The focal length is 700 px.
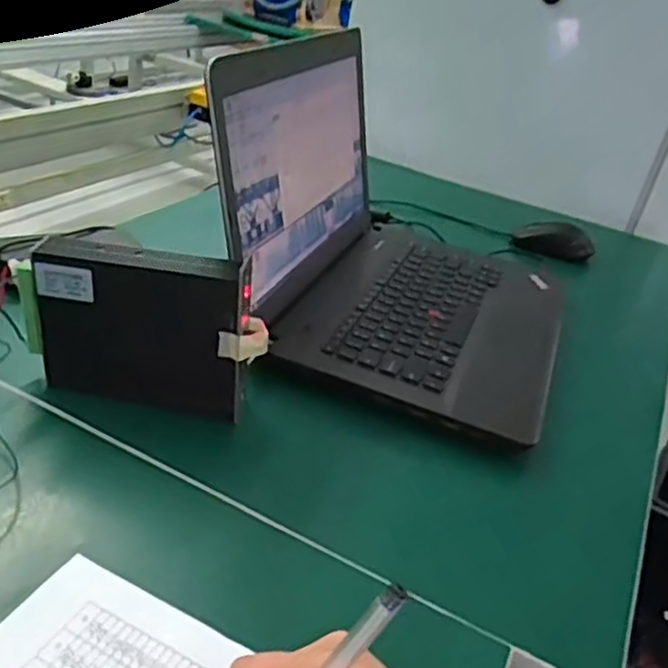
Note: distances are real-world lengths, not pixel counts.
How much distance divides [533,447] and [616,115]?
0.80 m

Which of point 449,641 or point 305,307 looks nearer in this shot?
point 449,641

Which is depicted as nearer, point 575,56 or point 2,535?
point 2,535

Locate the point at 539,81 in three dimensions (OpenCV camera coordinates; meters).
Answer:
(0.364, -0.446, 1.248)

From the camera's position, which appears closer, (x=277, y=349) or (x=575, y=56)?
(x=277, y=349)

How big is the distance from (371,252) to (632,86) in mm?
620

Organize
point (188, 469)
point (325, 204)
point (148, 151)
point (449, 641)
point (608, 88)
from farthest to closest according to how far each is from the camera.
point (148, 151), point (608, 88), point (325, 204), point (188, 469), point (449, 641)

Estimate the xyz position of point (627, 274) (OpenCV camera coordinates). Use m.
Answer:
(0.376, -0.076, 0.904)

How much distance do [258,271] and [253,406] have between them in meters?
0.12

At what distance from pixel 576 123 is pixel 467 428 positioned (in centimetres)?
85.4

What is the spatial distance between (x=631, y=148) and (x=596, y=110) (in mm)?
100

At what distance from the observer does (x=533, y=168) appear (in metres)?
1.29

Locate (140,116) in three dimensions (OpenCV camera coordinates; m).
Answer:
(-0.499, -0.560, 1.817)

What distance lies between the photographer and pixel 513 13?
1234 millimetres

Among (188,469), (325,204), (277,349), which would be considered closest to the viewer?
(188,469)

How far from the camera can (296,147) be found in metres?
0.65

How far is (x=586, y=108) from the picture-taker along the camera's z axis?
1.19 m

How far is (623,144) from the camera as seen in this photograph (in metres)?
1.14

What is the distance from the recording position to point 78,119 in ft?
5.67

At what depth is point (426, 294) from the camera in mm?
727

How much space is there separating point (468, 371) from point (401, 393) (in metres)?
0.07

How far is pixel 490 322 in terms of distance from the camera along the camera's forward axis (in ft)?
2.29

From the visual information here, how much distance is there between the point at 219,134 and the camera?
1.685ft
